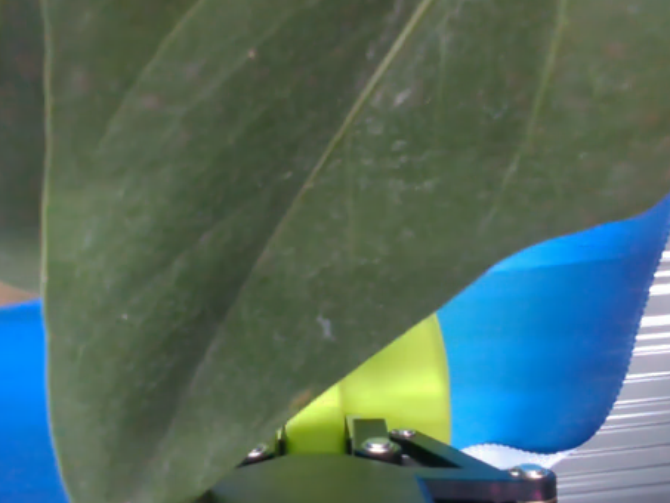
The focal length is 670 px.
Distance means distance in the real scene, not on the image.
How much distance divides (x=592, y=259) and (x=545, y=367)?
0.451 ft

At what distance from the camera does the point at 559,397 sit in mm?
703

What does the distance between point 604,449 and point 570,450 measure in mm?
79

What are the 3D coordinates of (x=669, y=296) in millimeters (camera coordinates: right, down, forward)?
(315, 42, 637)

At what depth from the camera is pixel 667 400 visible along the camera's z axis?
739 mm

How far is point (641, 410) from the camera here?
0.74 metres

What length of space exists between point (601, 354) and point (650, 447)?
0.20 meters

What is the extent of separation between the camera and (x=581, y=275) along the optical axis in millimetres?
600

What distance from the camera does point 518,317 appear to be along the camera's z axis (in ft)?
2.05

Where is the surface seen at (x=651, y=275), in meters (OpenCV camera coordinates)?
(0.286, 0.022, 0.610)

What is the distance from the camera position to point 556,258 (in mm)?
584

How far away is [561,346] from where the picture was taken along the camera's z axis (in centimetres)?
65.6

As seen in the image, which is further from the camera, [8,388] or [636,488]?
[636,488]

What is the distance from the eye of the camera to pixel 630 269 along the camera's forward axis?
1.980 ft

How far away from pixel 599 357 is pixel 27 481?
1.902 ft

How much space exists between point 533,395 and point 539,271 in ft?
0.56

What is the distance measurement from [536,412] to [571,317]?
136 mm

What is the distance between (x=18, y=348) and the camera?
562 mm

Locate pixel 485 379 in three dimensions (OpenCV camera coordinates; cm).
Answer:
(15.1, 12.8, 67.4)
